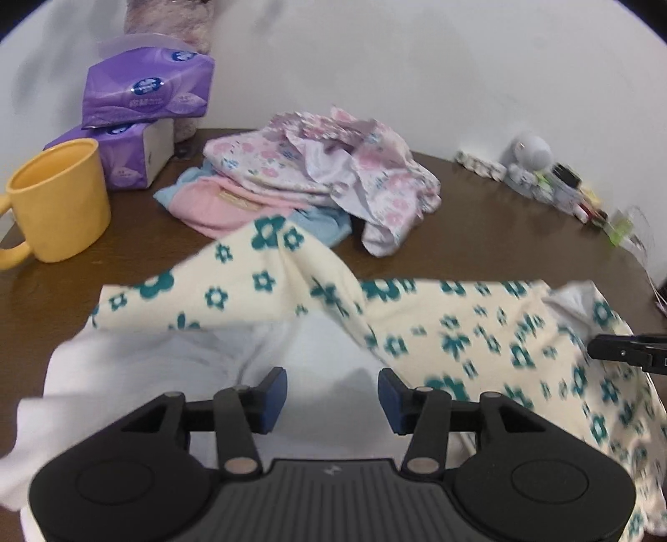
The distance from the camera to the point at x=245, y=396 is 99 millimeters.
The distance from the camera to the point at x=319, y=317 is 194 millimeters.
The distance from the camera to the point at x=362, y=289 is 225 millimeters.
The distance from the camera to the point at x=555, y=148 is 527 millimeters.
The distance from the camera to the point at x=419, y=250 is 291 millimeters.
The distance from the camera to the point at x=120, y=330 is 146 millimeters.
